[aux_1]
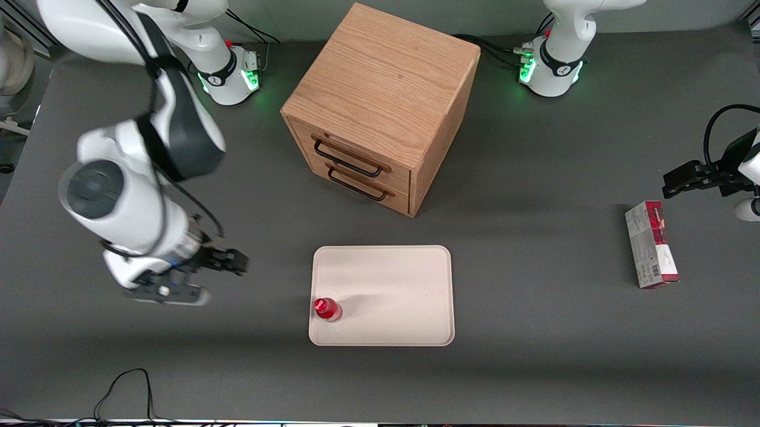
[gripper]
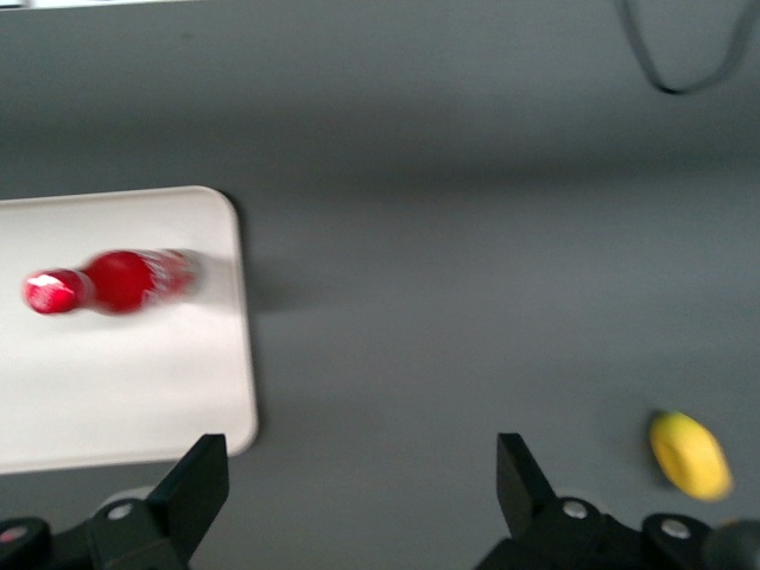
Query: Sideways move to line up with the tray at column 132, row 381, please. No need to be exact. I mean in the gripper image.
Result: left: 24 cm
